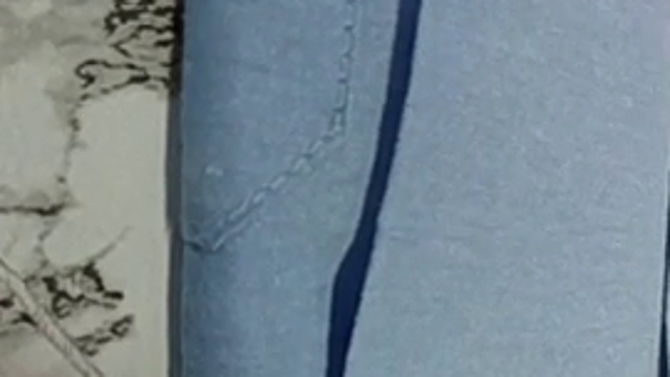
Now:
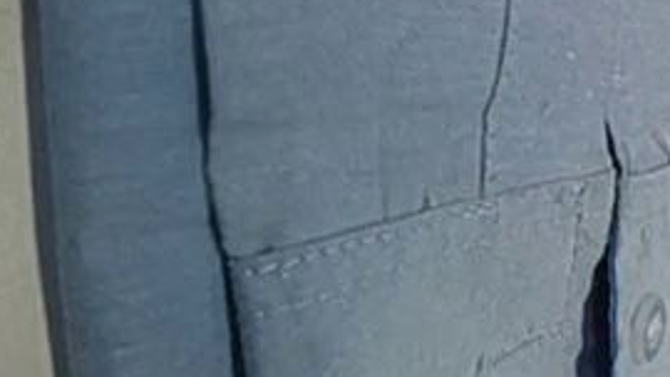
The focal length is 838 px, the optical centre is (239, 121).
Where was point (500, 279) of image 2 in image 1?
out of view
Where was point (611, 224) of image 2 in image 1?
out of view
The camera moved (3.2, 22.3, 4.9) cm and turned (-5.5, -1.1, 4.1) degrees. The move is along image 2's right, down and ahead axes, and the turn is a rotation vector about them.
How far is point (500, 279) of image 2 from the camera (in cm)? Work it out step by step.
In image 1: out of view, so can't triangulate
Depth: about 11.7 cm
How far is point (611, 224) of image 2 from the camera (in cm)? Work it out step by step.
In image 1: out of view, so can't triangulate
Depth: about 12.9 cm
